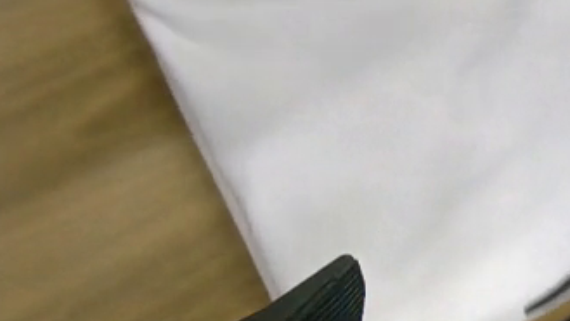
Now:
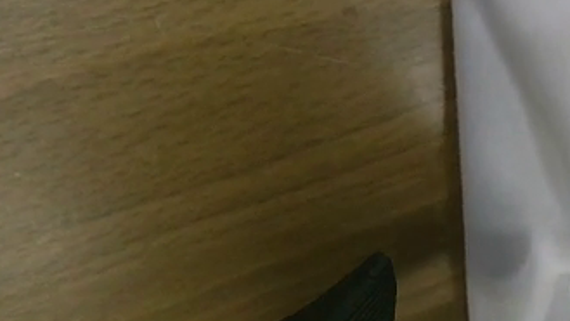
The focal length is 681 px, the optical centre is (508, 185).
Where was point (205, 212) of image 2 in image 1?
out of view
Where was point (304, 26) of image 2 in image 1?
out of view
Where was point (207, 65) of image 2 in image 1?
out of view
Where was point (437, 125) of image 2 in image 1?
out of view
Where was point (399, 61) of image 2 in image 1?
out of view
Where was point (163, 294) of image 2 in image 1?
out of view
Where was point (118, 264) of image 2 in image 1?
out of view
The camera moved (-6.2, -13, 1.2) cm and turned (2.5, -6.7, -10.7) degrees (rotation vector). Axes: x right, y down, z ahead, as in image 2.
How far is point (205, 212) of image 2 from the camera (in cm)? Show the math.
Match in image 1: out of view, so can't triangulate
Depth by eye: about 13.7 cm
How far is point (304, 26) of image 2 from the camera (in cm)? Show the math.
Match in image 1: out of view, so can't triangulate
Depth by eye: about 13.1 cm
